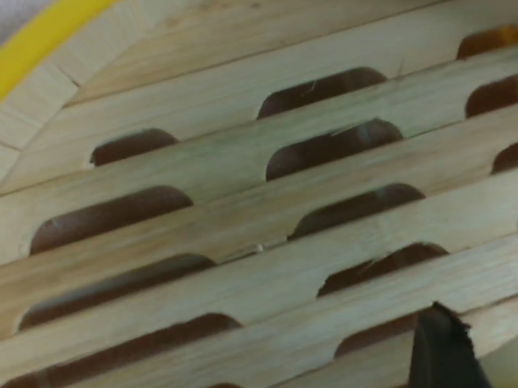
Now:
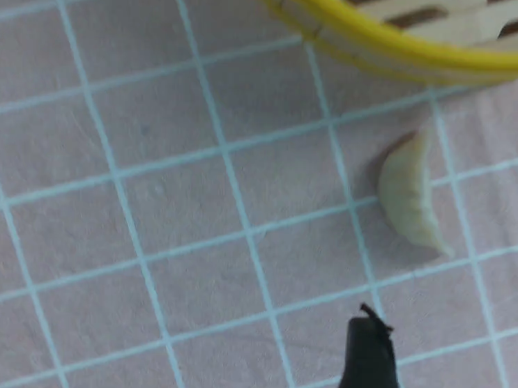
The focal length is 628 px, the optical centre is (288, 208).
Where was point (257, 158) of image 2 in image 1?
out of view
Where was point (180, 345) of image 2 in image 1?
out of view
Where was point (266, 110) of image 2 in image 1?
out of view
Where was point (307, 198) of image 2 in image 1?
out of view
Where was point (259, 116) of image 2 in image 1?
out of view
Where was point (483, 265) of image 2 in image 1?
out of view
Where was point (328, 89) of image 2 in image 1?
out of view
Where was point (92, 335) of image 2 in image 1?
out of view
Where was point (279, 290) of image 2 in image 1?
out of view
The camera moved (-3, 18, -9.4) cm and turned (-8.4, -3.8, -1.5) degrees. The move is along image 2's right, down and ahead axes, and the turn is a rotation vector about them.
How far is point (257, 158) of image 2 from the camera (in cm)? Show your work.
In image 1: out of view, so can't triangulate
Depth: about 28.7 cm
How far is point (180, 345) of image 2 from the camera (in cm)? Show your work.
In image 1: out of view, so can't triangulate
Depth: about 28.9 cm
